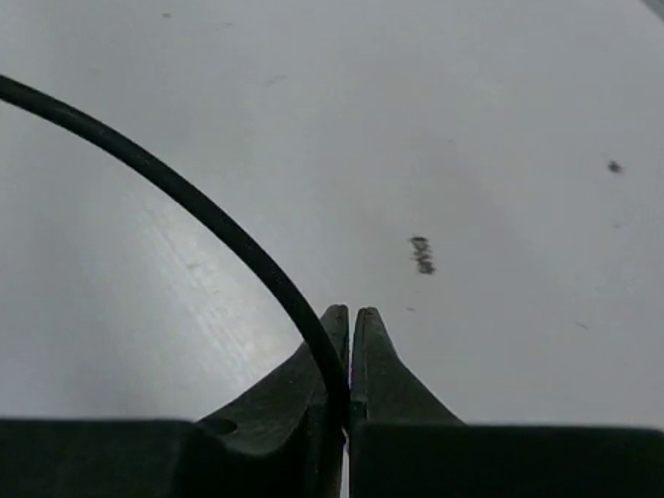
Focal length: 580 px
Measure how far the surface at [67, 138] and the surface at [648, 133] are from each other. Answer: 43.2 centimeters
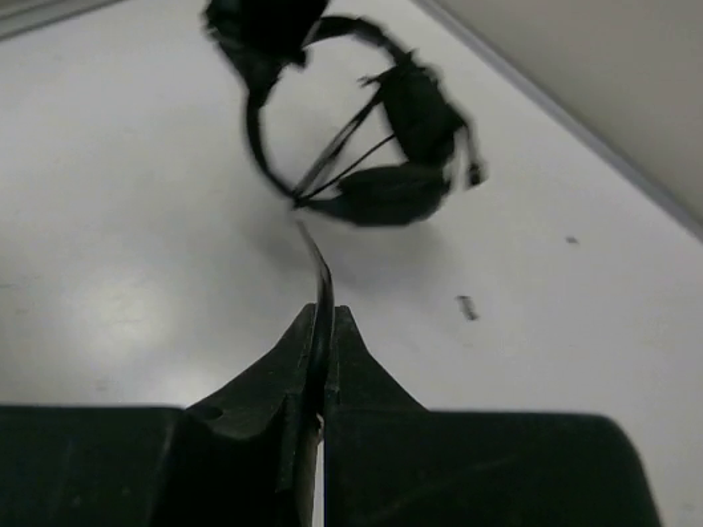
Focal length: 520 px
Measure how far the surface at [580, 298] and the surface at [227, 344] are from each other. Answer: 35.9 centimeters
